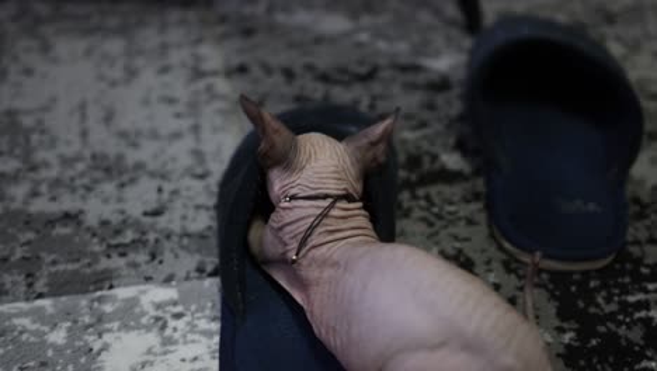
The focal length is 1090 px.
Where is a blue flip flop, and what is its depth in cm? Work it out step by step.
Location: (553, 141)
Opposite edges: (528, 17), (579, 267)
Apparent size = √((579 - 528)² + (267 - 17)²) = 255 px
Actual size ≈ 19.0 cm
Distance from the camera = focal length · actual size / apparent size = 1090 · 19.0 / 255 = 81.2 cm
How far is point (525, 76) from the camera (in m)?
0.880
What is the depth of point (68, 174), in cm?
81.6
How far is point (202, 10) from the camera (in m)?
1.027
